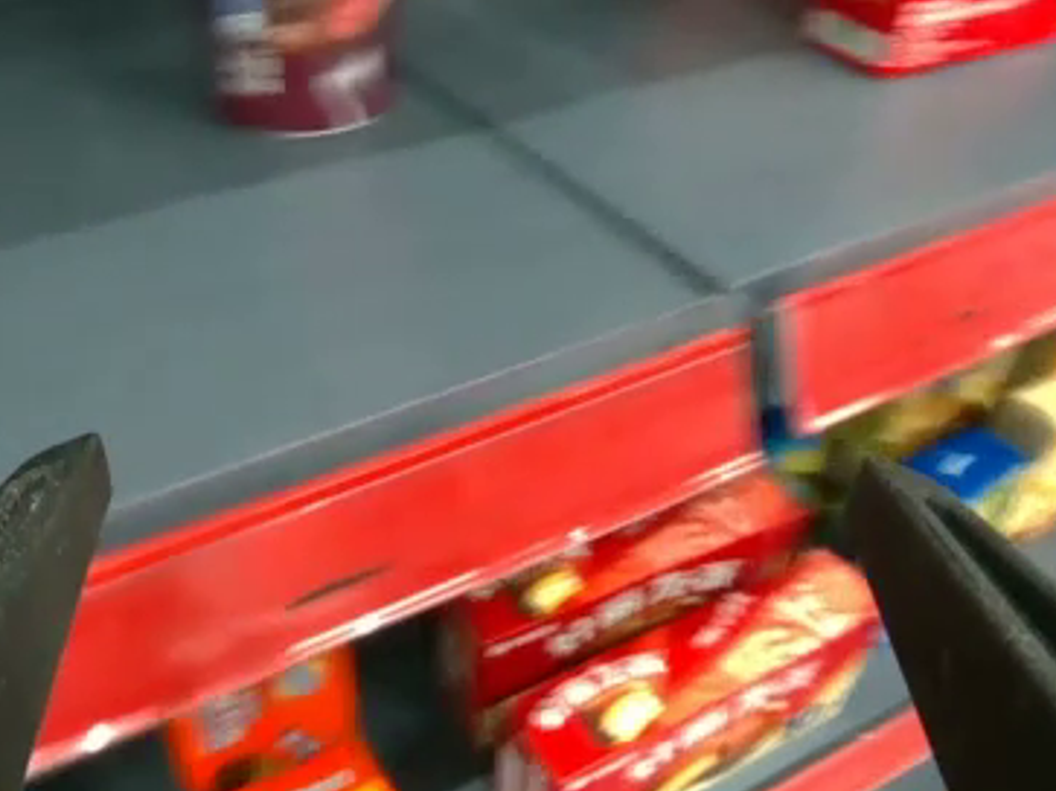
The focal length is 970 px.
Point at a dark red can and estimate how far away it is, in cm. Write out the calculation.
Location: (301, 45)
Edge pixels: (216, 65), (388, 65)
Span in the image = 388 − 216 = 172 px
True span ≈ 5.6 cm
Distance from the camera = focal length × true span / span in the image = 970 × 5.6 / 172 = 31.6 cm
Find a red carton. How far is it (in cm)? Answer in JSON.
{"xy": [688, 699], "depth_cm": 52.0}
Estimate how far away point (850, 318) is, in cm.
25.7
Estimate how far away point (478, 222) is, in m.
0.282
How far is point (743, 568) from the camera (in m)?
0.615
